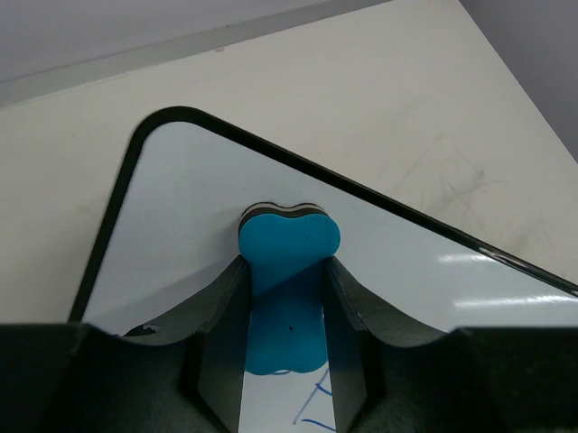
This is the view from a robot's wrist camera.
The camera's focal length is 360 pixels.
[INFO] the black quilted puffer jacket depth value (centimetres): black quilted puffer jacket not found
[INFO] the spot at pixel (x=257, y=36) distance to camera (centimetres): 36.0
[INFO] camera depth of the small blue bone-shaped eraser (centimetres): 13.8
